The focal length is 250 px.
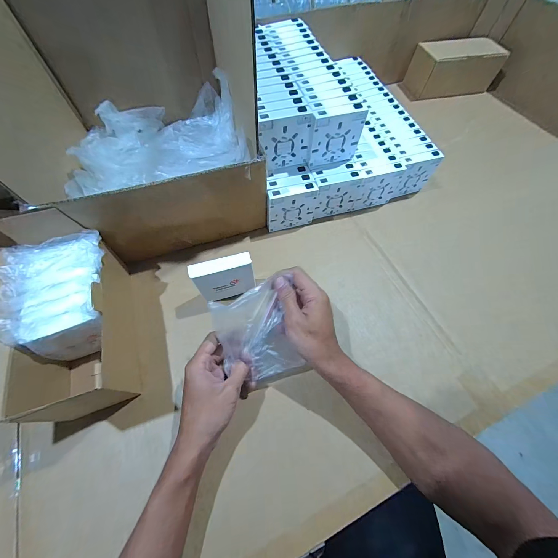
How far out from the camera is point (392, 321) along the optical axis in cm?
41.6

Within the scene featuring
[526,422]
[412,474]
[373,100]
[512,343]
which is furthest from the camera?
[526,422]

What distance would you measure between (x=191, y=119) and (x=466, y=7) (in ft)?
2.404

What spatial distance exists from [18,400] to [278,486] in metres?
0.344

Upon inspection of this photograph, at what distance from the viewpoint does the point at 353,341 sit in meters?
0.398

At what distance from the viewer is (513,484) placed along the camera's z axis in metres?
0.272

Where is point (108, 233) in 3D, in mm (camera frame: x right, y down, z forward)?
(-248, -67, 367)

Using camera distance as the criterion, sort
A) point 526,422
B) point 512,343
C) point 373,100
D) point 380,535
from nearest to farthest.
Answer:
point 380,535 → point 512,343 → point 373,100 → point 526,422

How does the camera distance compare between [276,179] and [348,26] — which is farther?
[348,26]

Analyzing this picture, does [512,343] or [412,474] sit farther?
[512,343]

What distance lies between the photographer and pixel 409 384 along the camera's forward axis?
0.373m

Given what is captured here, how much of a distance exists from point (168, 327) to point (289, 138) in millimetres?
350

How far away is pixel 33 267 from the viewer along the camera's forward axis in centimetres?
31.6

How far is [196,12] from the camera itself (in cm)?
41.7

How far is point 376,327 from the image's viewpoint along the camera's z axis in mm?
413

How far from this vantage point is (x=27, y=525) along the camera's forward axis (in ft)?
0.933

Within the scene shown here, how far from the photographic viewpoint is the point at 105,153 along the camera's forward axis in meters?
0.445

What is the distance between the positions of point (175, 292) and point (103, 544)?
30.7 cm

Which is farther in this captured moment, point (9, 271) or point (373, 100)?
point (373, 100)

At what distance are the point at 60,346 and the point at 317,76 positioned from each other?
1.796 ft

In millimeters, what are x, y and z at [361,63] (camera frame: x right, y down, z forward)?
(195, -513, 600)

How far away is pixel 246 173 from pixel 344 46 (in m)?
0.506

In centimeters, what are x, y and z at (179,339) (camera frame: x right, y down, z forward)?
(-15.2, 9.2, 38.9)
